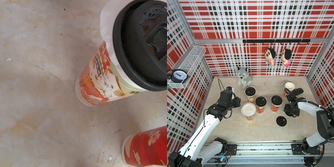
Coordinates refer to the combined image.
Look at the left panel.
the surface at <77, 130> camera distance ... 32.0 cm
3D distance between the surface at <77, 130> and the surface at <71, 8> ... 21.5 cm
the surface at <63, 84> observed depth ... 33.2 cm
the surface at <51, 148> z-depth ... 29.8 cm
